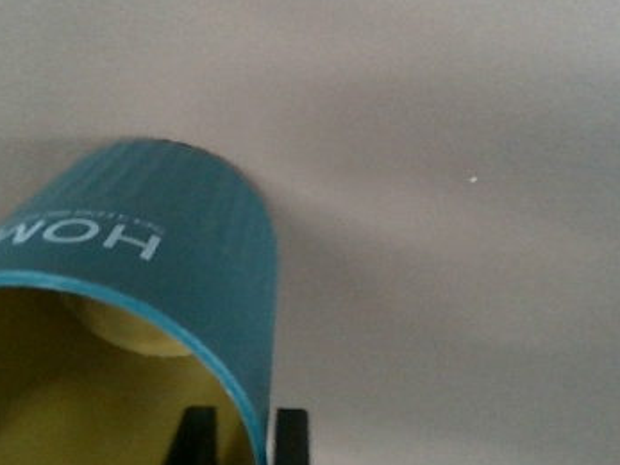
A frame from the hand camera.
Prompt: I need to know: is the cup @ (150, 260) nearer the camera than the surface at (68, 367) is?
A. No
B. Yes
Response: B.

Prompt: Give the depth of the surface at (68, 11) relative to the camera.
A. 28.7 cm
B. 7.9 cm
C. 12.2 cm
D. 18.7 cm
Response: D.

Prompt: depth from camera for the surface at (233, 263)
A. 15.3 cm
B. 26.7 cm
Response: A.

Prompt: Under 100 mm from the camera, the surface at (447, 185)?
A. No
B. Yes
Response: A.

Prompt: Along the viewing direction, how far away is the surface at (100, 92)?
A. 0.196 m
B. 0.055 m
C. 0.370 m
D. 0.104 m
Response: A.

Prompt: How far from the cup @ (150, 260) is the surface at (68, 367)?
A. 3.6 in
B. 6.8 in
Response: A.

